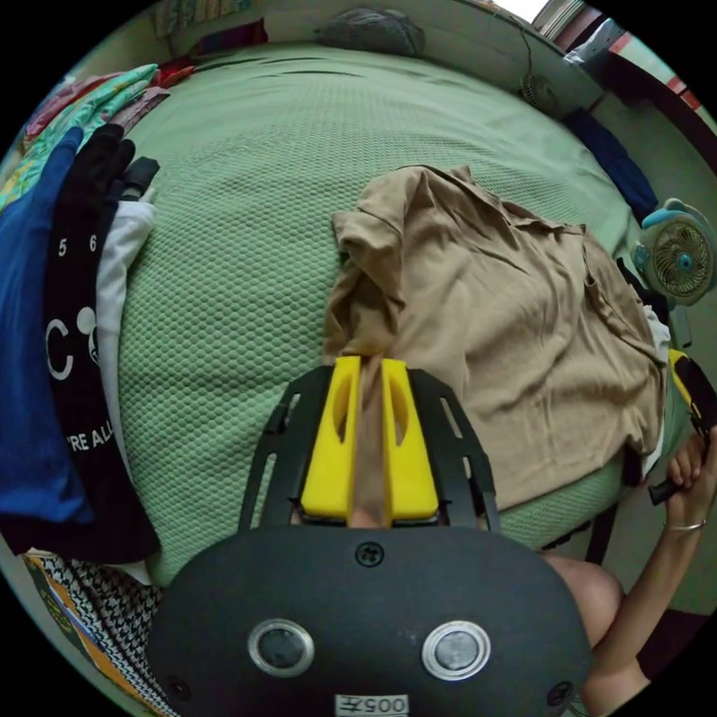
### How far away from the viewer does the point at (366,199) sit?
Roughly 18.8 cm.

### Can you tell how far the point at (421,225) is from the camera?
20.2 cm or so.

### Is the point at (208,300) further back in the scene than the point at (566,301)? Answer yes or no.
no

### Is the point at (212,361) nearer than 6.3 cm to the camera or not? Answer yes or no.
no

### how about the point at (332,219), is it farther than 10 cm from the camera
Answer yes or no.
yes

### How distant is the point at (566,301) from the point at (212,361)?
It's about 36.3 cm.

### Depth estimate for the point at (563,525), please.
Approximately 17.9 cm.

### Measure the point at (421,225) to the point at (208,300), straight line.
It comes to 19.6 cm.

